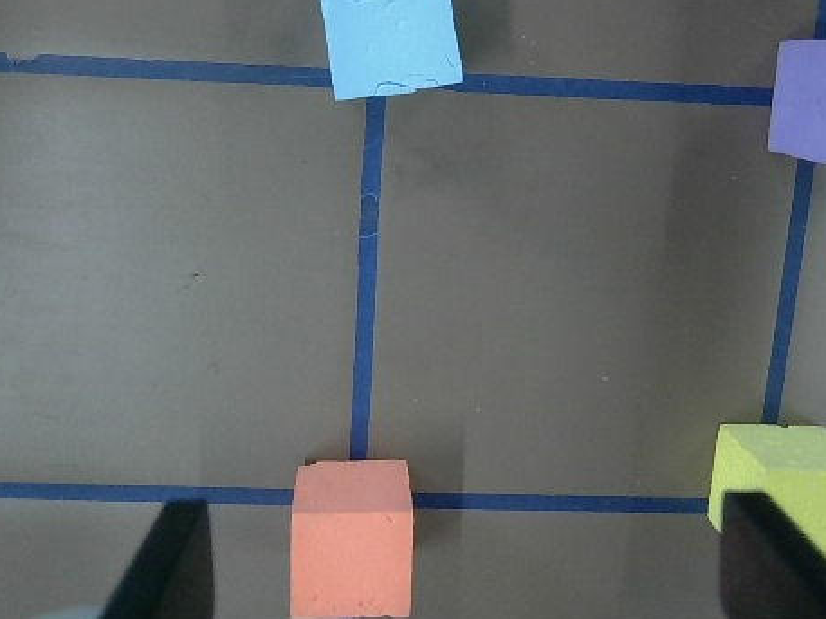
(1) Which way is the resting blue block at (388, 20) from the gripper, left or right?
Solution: Left, as far as I can tell.
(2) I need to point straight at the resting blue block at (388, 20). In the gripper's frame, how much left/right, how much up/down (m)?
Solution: You'd move 0.017 m left and 0.118 m up.
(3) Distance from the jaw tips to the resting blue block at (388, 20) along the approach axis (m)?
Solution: Something like 0.230 m.
